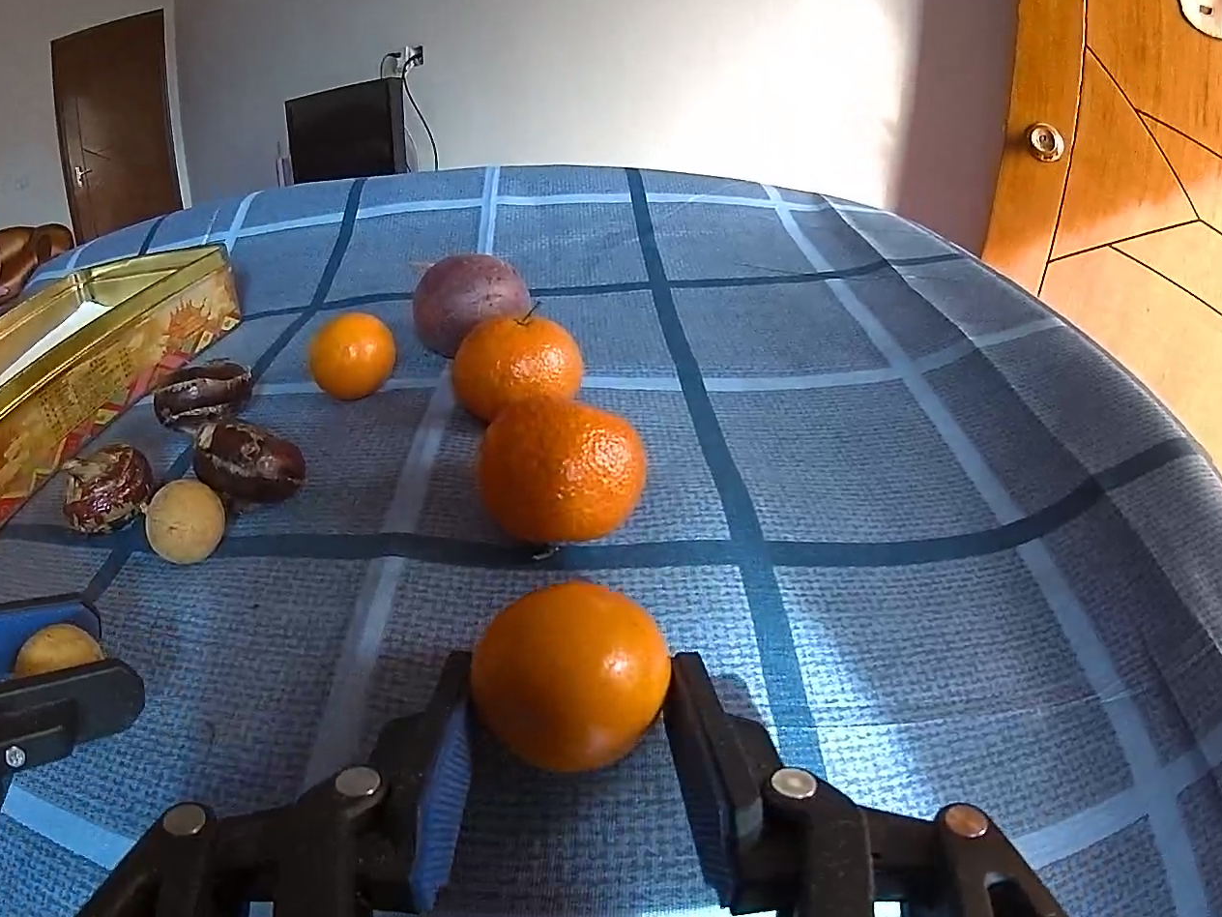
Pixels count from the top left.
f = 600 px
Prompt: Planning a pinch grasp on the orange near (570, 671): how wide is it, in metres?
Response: 0.034 m.

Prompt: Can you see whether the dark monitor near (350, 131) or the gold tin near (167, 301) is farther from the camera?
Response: The dark monitor.

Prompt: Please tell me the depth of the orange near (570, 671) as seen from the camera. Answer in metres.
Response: 0.096 m.

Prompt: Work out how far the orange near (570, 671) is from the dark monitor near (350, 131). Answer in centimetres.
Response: 209.7 cm.

